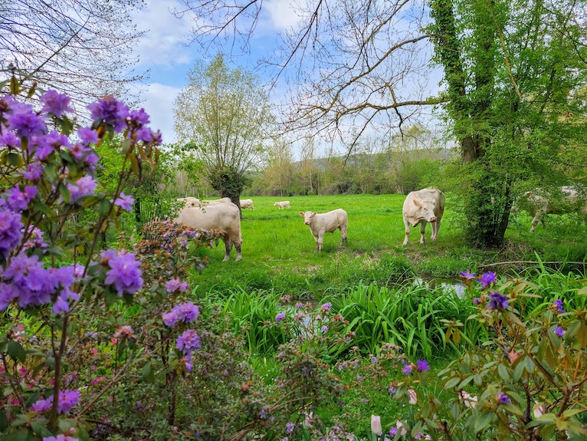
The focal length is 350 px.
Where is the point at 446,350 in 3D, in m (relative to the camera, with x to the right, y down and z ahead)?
(1.59, 1.35, 3.59)

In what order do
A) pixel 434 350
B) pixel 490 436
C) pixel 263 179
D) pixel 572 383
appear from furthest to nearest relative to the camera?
pixel 263 179
pixel 434 350
pixel 490 436
pixel 572 383

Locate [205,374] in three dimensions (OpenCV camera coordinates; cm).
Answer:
(-40, 71, 159)

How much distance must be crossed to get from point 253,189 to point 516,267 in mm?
39405

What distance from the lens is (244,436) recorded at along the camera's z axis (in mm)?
1438

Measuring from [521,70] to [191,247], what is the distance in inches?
262

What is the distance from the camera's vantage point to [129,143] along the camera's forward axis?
888 mm

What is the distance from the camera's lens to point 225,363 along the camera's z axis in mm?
1707

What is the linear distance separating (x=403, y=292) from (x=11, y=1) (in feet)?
22.0

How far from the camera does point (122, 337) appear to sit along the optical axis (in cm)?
107

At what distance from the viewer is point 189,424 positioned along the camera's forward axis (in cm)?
145

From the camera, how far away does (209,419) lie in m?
1.48

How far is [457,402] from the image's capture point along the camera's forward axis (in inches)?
51.8

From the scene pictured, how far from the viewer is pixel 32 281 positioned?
0.76 metres

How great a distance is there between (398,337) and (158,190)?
4.92 meters

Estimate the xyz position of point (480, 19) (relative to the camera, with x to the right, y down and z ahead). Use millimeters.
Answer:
(3383, -3640, 6262)

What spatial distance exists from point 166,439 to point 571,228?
761 cm

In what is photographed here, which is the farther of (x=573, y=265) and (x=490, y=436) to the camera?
(x=573, y=265)

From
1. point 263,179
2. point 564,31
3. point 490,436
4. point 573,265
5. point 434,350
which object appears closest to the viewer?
point 490,436

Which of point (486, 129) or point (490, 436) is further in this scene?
point (486, 129)

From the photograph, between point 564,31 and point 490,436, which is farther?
point 564,31

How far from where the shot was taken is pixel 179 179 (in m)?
8.52

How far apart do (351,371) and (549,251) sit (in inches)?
249
